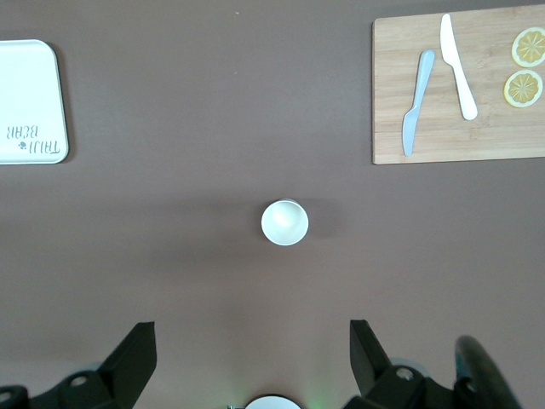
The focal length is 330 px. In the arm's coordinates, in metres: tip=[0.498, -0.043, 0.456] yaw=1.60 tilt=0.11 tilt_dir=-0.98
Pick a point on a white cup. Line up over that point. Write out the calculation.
White cup: at (284, 221)
Where the gripper would land: (288, 201)
Gap right in the image: about -0.006 m
Gap up in the image: about -0.033 m
Image right, in the arm's axes = (cos(yaw), sin(yaw)) = (cos(1.60), sin(1.60)) = (-0.029, 1.000)
Image up, in the arm's axes = (-sin(yaw), cos(yaw)) = (-1.000, -0.029)
Move = gap right * image right + gap up * image up = -0.006 * (-0.029, 1.000) + (-0.033) * (-1.000, -0.029) = (0.033, -0.005) m
Target = tip + move = (0.498, -0.043) + (0.033, -0.005) = (0.531, -0.048) m
Length of the move = sqrt(0.033^2 + (-0.005)^2) = 0.033 m
Lined up already (within 0.02 m)? 0.033 >= 0.02, so no
